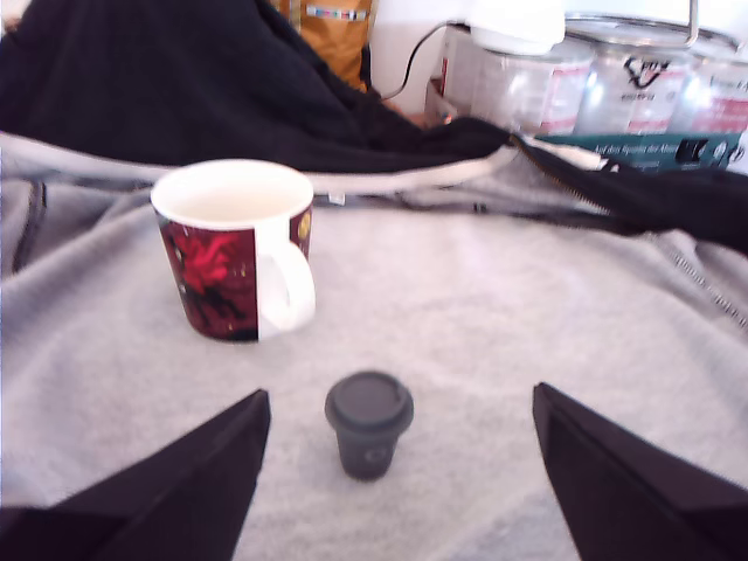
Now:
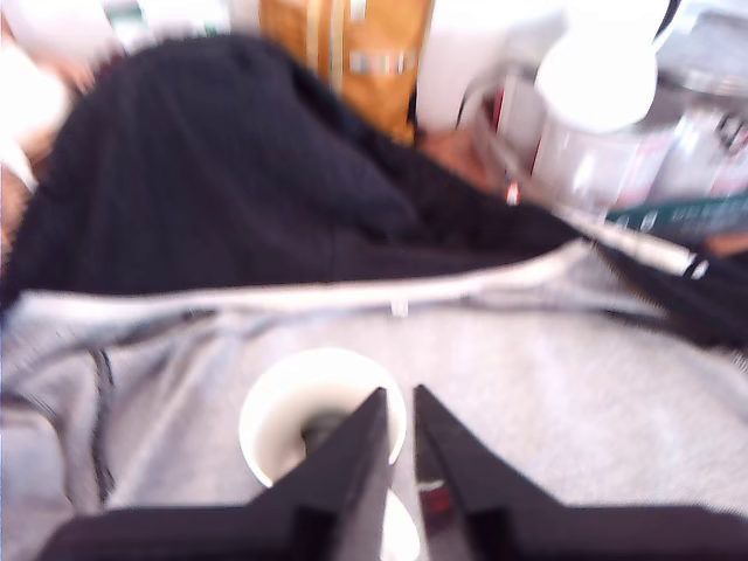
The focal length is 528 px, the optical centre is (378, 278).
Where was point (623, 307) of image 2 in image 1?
[544, 203]
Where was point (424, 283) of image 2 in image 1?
[360, 174]
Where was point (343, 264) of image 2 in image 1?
[284, 148]
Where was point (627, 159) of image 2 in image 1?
[542, 78]
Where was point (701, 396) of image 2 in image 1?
[617, 269]
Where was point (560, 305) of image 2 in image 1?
[487, 205]
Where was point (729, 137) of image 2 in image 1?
[637, 72]
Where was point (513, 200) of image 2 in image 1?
[446, 120]
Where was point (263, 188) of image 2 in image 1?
[215, 66]
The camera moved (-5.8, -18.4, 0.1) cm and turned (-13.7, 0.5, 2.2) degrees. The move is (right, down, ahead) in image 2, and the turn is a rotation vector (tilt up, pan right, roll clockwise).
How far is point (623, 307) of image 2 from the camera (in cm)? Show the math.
Match in image 1: (544, 203)
Lens distortion: small
Corrected for the turn = (544, 203) rotated by (13.7, -0.5, -2.2) degrees = (544, 61)
Disparity in y = 61 - 307 = -246 px
Pixels from centre = 61 - 278 = -217 px
Depth = (focal length · move down - pixels from centre · move ahead) / disparity = (528 · (-18.4) - (-217) · 0.1) / (-246) = (-9715.2 - (-21.7)) / (-246) = -9693.5 / (-246) = 39.4 cm
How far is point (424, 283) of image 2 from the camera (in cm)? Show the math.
Match in image 1: (360, 174)
Lens distortion: small
Corrected for the turn = (360, 174) rotated by (13.7, -0.5, -2.2) degrees = (347, 34)
Disparity in y = 34 - 283 = -249 px
Pixels from centre = 34 - 278 = -244 px
Depth = (focal length · move down - pixels from centre · move ahead) / disparity = (528 · (-18.4) - (-244) · 0.1) / (-249) = (-9715.2 - (-24.4)) / (-249) = -9690.8 / (-249) = 38.9 cm
